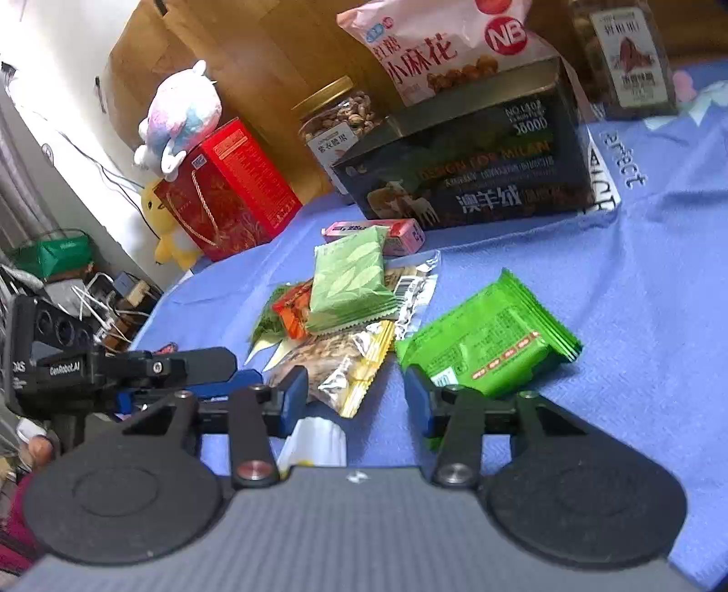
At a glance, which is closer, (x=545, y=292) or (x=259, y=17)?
(x=545, y=292)

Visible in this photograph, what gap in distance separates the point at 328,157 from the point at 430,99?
157 millimetres

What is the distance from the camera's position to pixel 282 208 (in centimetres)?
53.7

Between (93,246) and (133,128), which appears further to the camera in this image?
(93,246)

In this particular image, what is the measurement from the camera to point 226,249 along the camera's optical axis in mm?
581

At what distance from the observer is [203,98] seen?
1.390 feet

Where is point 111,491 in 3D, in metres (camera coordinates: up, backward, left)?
(-0.036, -0.041, 0.044)

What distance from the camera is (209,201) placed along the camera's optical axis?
1.646 feet

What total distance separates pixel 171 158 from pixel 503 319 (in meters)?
0.494

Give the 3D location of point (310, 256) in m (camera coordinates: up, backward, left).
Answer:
(0.040, -0.374, 0.050)

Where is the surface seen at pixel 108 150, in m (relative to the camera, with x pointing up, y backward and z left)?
(0.381, -0.667, 0.663)

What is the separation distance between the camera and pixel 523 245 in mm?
195

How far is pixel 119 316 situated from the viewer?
0.768 m

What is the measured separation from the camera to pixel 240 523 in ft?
0.140

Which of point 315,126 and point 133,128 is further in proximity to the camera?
point 133,128

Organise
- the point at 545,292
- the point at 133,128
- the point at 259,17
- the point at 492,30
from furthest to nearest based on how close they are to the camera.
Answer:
the point at 133,128 → the point at 259,17 → the point at 492,30 → the point at 545,292

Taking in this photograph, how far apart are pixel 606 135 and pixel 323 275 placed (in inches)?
11.20

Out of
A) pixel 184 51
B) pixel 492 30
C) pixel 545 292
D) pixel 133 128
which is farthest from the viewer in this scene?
pixel 133 128

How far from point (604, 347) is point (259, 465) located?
143 millimetres

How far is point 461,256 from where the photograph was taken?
22.4 cm

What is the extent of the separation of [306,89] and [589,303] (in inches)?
18.66

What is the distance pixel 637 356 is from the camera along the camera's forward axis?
0.106m

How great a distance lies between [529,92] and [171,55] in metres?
0.605
